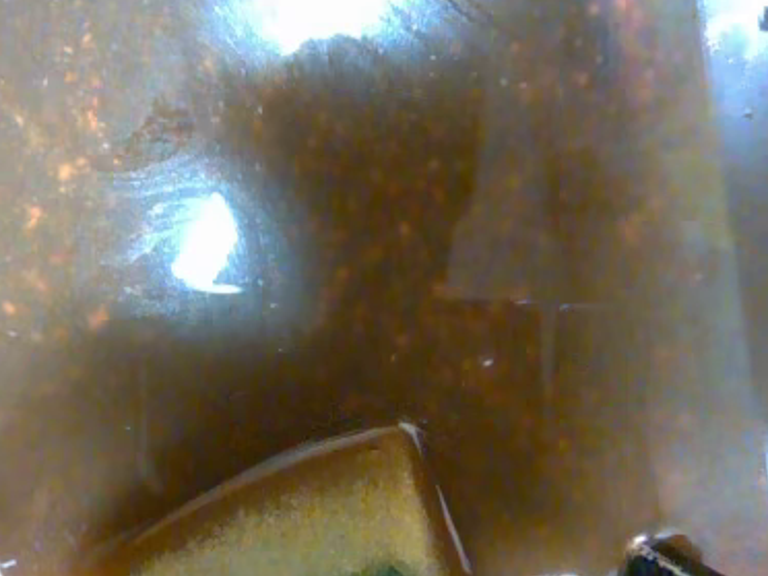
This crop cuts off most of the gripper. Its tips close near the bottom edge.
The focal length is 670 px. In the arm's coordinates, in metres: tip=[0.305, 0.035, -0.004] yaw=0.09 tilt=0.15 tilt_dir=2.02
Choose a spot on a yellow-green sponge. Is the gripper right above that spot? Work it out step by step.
Yellow-green sponge: pixel (252, 564)
Going straight down, the gripper lands at: (287, 571)
Offset right in the image ~ -0.004 m
Offset up in the image ~ 0.009 m
Image right, in the arm's axes = (cos(yaw), sin(yaw)) = (cos(0.09), sin(0.09)) = (0.996, 0.090)
Image up, in the arm's axes = (-sin(yaw), cos(yaw)) = (-0.090, 0.996)
Move = offset right * image right + offset up * image up = -0.004 * (0.996, 0.090) + 0.009 * (-0.090, 0.996) = (-0.005, 0.009) m
Goal = tip + move = (0.305, 0.035) + (-0.005, 0.009) = (0.300, 0.044) m
Length of the move = sqrt((-0.005)**2 + 0.009**2) = 0.010 m
Lined up (within 0.02 m)? 0.010 < 0.02, so yes
